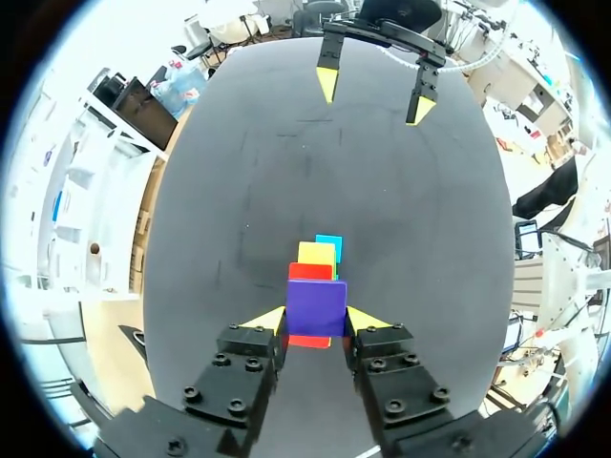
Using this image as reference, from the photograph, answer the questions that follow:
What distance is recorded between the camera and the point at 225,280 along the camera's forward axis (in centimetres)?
26.4

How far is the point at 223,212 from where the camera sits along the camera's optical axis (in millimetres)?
284

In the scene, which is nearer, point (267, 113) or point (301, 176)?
point (301, 176)

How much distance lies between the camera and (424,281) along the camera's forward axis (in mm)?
240

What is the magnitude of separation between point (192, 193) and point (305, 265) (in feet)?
0.873

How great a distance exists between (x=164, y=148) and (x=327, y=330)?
1.921m

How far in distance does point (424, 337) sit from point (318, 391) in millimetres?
169

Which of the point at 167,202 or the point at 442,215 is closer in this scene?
the point at 442,215

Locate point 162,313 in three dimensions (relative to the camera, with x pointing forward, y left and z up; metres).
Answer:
(0.262, 0.271, -0.143)

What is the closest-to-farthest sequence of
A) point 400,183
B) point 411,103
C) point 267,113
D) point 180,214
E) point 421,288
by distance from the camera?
point 411,103 < point 421,288 < point 400,183 < point 180,214 < point 267,113

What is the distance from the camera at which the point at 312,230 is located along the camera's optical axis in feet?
0.876

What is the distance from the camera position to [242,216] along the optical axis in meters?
0.280

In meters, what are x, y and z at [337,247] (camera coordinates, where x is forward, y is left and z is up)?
(0.230, -0.026, -0.016)

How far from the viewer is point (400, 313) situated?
236mm

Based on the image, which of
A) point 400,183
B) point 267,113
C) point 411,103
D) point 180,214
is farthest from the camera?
point 267,113

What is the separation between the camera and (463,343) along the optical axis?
0.214 m

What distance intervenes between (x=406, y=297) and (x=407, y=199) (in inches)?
5.33

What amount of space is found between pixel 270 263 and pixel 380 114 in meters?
0.304

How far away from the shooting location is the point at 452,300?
0.230 metres

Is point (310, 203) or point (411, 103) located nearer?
point (411, 103)

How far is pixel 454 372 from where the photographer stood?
204mm

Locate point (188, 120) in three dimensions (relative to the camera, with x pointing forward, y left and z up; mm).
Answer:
(338, 287, 257)

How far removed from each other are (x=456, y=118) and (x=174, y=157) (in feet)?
1.918
